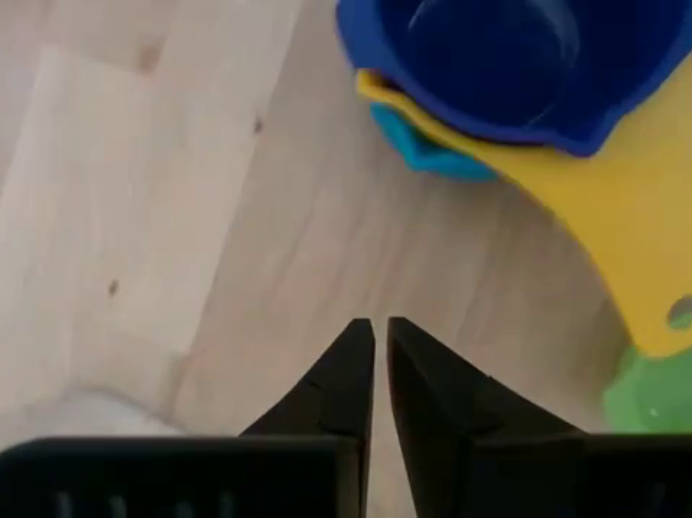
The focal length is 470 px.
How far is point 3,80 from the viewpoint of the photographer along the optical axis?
188mm

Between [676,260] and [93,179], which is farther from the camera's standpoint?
[93,179]

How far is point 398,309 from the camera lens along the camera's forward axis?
181 millimetres

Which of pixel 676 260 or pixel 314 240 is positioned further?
pixel 314 240

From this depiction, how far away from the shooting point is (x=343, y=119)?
18.0 cm

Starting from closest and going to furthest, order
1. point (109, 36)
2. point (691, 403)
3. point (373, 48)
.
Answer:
point (373, 48) → point (691, 403) → point (109, 36)

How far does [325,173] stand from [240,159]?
3.4 centimetres

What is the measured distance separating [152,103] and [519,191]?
14.7cm

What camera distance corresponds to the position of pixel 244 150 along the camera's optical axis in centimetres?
18.3

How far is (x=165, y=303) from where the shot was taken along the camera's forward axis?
0.186 m

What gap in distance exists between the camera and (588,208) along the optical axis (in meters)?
0.123

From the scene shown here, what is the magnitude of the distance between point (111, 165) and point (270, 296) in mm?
83

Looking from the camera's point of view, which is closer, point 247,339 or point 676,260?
point 676,260

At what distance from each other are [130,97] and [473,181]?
139mm

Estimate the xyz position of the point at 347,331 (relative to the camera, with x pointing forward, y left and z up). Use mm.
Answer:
(97, 0, -15)

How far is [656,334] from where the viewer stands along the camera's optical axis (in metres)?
0.133

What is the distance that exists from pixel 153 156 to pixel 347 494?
17.4 cm

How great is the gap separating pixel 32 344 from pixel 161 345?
5.6 centimetres

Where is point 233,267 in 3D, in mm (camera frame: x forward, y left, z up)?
(184, 45, -3)

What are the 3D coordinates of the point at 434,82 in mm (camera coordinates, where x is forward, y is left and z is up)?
(155, -29, 58)

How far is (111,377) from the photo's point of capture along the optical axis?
0.188 meters

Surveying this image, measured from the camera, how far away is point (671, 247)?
0.127 m

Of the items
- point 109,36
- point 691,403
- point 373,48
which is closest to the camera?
point 373,48
